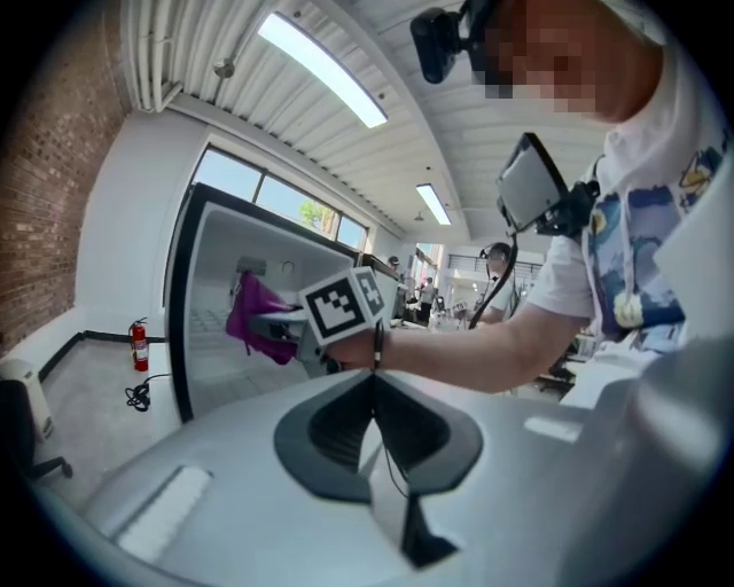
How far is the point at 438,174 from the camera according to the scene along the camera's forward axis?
1.980 metres

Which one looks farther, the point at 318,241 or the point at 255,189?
the point at 255,189

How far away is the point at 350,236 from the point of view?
3.682 meters

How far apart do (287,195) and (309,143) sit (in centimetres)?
92.1

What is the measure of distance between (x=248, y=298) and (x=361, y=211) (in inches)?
136.69

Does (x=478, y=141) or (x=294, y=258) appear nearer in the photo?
(x=294, y=258)

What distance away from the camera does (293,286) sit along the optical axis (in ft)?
1.630

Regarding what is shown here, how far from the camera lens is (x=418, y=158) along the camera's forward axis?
1779 millimetres

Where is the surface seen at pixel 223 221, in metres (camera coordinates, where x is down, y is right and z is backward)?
(-0.102, -0.222, -0.209)

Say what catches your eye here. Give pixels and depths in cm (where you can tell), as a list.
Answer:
- purple cloth (244, 312): 22.7 cm
- red fire extinguisher (140, 343)

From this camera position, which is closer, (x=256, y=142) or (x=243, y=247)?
(x=243, y=247)

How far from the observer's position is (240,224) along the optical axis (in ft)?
0.714

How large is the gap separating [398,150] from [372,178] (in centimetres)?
76.6

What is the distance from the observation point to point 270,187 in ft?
7.136

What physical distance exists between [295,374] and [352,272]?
46.1 cm

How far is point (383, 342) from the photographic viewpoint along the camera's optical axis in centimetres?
21.4

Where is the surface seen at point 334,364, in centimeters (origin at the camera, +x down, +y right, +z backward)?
(9.9, -4.5, -21.3)

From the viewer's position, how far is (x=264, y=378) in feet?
1.391
